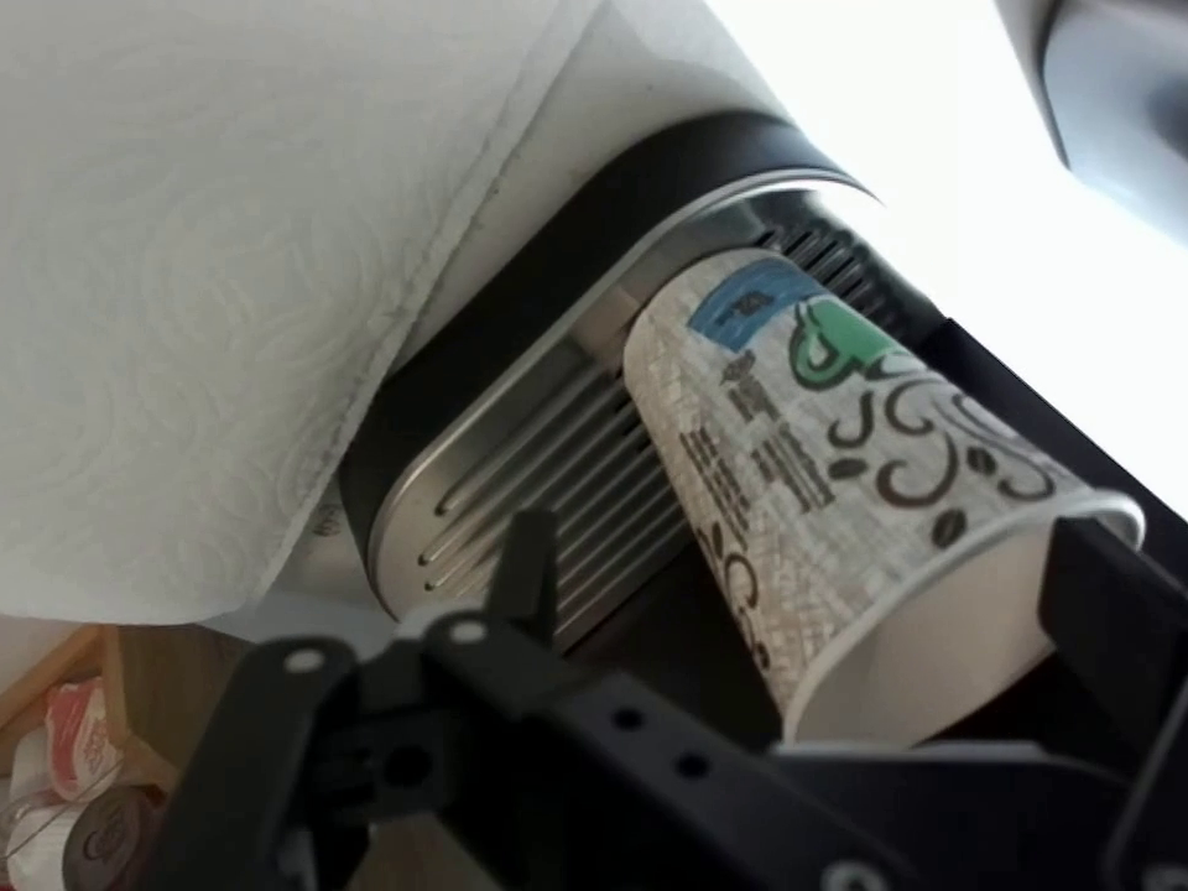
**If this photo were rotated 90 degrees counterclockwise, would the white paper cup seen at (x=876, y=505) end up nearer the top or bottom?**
Top.

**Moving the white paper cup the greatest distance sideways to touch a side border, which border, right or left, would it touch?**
Left.

